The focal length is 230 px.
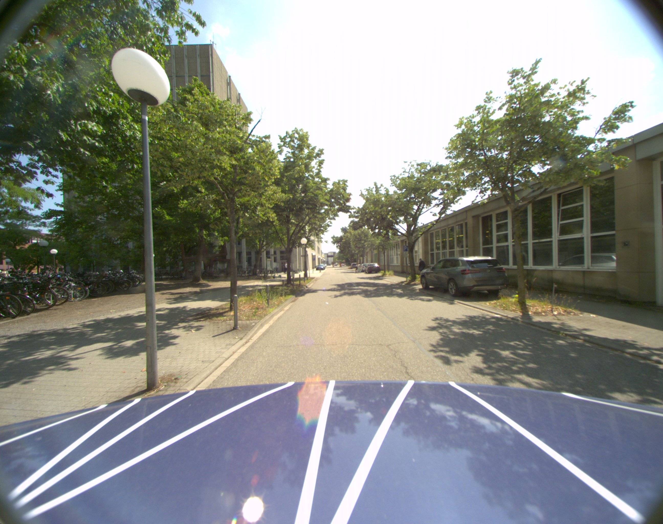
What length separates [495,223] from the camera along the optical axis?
12894 mm

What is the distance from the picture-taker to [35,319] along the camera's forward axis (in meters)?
6.91

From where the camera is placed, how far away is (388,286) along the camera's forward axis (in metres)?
16.1

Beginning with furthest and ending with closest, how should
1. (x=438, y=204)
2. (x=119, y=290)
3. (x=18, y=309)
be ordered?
(x=119, y=290) → (x=438, y=204) → (x=18, y=309)

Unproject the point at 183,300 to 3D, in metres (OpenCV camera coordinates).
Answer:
(-6.91, 1.64, 10.80)

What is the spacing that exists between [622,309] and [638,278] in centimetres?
101

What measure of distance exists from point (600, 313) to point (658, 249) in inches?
89.1

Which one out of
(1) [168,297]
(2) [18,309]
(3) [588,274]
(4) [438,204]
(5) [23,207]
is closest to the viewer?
(2) [18,309]

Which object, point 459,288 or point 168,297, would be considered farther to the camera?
point 168,297

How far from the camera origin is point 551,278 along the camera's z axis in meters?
9.51

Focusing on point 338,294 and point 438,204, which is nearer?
point 338,294

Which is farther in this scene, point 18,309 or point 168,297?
point 168,297

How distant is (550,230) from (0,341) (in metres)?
17.7

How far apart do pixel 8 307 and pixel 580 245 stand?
19.2m

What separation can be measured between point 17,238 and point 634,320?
80.3 m

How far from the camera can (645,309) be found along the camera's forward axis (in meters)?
6.53

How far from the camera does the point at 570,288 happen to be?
8782mm

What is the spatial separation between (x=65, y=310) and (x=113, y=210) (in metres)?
22.4

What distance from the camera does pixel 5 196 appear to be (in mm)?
18947

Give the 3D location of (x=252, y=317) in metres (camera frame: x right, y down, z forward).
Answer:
(-2.46, 1.62, 7.13)

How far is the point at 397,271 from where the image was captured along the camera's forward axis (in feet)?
107

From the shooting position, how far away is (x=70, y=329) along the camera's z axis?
5921 millimetres

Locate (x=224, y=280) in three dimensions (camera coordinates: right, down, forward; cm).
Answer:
(-1108, 160, 2388)
